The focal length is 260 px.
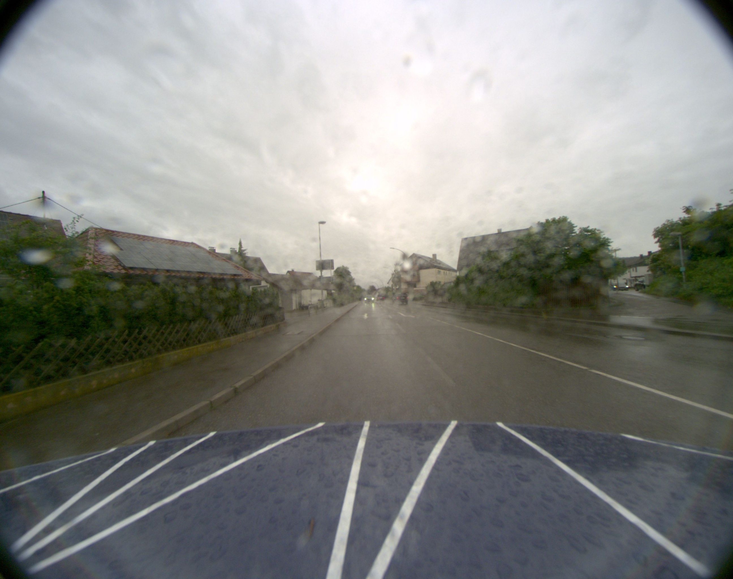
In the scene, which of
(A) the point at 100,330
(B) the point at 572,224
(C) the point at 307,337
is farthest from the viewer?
(B) the point at 572,224

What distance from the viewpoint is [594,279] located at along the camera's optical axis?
578 inches

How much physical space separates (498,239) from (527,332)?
20503 mm

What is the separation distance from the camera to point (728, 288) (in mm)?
11594

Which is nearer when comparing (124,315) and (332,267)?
(124,315)

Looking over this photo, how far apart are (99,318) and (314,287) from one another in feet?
99.2

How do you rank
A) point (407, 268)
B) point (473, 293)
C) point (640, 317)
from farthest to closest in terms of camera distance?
point (407, 268)
point (473, 293)
point (640, 317)

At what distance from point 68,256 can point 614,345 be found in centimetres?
1431

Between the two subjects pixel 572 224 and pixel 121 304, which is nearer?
pixel 121 304

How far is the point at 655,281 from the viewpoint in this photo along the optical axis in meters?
21.3

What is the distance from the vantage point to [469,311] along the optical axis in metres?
19.5

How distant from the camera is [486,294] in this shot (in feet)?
67.5

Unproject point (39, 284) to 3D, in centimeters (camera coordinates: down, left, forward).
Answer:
(-17, 753, 589)

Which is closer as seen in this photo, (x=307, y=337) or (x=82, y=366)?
(x=82, y=366)

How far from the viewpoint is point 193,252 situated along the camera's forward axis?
14898 mm

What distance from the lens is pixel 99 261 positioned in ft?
33.1

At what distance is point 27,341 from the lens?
369cm

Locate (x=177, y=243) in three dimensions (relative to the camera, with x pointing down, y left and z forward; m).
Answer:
(-2.91, 11.40, 15.40)

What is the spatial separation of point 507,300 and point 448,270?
173 ft

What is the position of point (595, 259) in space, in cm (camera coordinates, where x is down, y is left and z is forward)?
(-175, -1218, 1379)

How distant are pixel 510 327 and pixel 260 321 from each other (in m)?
16.3

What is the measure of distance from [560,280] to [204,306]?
17.4 m

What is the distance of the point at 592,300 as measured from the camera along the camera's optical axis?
1467 cm
